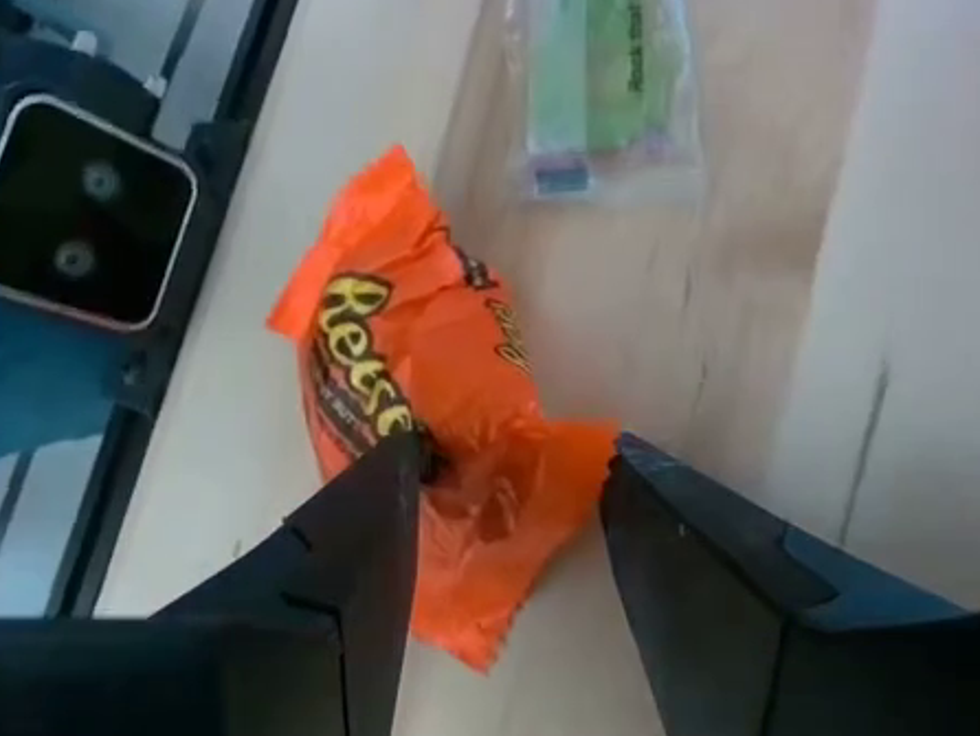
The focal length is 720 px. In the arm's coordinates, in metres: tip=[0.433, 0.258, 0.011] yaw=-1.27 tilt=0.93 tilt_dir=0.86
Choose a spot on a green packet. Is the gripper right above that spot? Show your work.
Green packet: pixel (607, 60)
Spot straight below the gripper: (530, 476)
Error right in the picture ≈ 0.018 m
Error up in the picture ≈ 0.075 m
Picture right, in the arm's axes = (cos(yaw), sin(yaw)) = (cos(-1.27), sin(-1.27)) = (0.296, -0.955)
Picture up, in the arm's axes = (-sin(yaw), cos(yaw)) = (0.955, 0.296)
Move = error right × picture right + error up × picture up = 0.018 × (0.296, -0.955) + 0.075 × (0.955, 0.296) = (0.077, 0.005) m
New position = tip + move = (0.433, 0.258) + (0.077, 0.005) = (0.510, 0.263) m
Length of the move = √(0.077² + 0.005²) = 0.077 m
Lined up (within 0.02 m)? 0.077 ≥ 0.02, so no
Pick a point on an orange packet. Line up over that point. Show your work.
Orange packet: pixel (398, 357)
Spot straight below the gripper: (530, 476)
Error right in the picture ≈ -0.013 m
Error up in the picture ≈ 0.018 m
Picture right, in the arm's axes = (cos(yaw), sin(yaw)) = (cos(-1.27), sin(-1.27)) = (0.296, -0.955)
Picture up, in the arm's axes = (-sin(yaw), cos(yaw)) = (0.955, 0.296)
Move = error right × picture right + error up × picture up = -0.013 × (0.296, -0.955) + 0.018 × (0.955, 0.296) = (0.013, 0.018) m
New position = tip + move = (0.433, 0.258) + (0.013, 0.018) = (0.446, 0.276) m
Length of the move = √(0.013² + 0.018²) = 0.022 m
Already lined up (within 0.02 m)? 0.022 ≥ 0.02, so no
